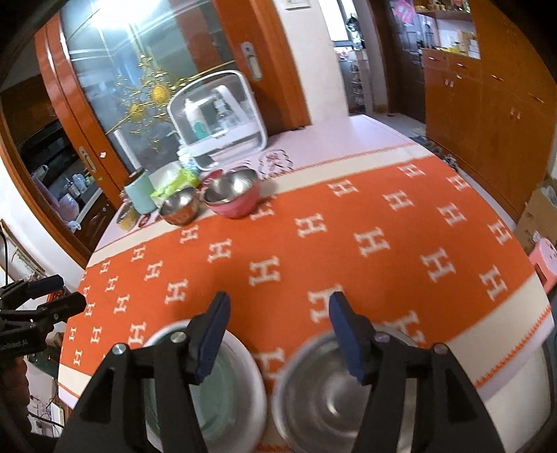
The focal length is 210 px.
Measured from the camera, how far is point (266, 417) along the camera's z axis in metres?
0.181

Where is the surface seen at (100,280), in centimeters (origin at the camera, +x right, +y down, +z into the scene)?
(-53.0, 11.9, 45.4)

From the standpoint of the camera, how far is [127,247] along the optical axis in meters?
0.511

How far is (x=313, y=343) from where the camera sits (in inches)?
7.40

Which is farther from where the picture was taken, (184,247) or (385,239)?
(184,247)

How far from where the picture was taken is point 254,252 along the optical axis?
36.1 cm

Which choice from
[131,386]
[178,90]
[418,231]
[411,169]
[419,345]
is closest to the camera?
[131,386]

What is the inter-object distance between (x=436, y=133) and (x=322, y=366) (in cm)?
227.1

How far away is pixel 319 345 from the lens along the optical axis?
0.615 ft

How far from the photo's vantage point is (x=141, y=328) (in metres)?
0.311

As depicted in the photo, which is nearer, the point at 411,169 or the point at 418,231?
the point at 418,231

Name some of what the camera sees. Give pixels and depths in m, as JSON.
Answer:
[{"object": "large steel bowl", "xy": [331, 401], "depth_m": 0.180}, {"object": "plates", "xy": [243, 376], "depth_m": 0.208}]

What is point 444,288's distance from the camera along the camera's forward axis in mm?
218

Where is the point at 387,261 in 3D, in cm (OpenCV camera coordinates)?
(15.5, 3.1, 27.6)

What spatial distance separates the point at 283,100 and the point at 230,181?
1.426 ft

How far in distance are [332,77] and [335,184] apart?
504 mm

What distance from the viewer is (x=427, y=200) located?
0.324 metres

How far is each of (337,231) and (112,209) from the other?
1.948 m
